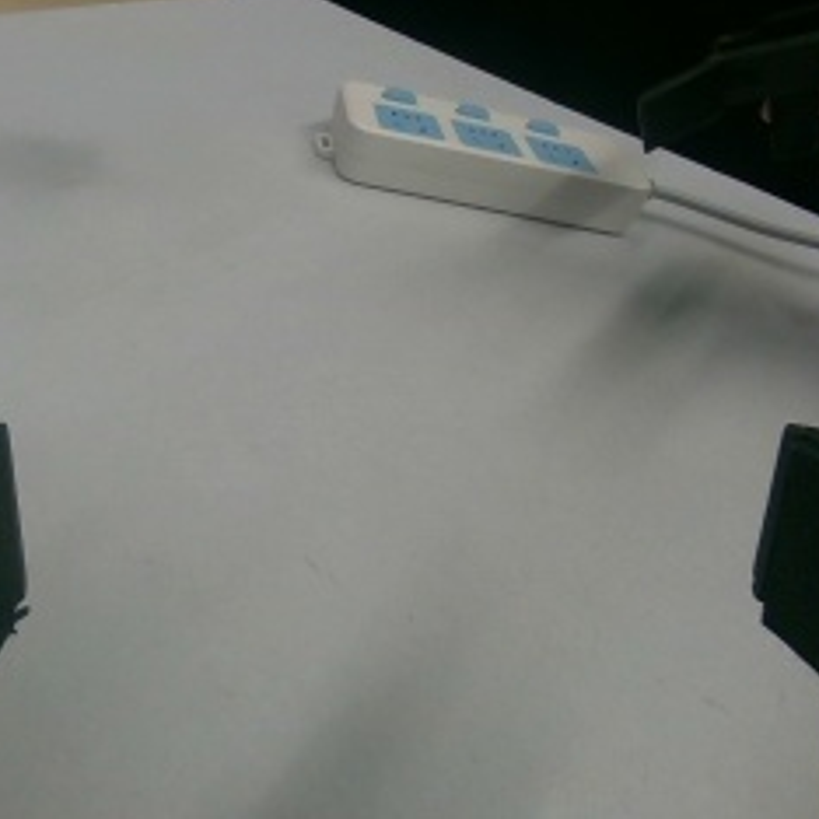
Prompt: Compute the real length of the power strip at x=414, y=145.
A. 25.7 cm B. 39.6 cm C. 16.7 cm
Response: C

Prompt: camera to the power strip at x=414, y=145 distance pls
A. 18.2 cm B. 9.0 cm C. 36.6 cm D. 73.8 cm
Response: C

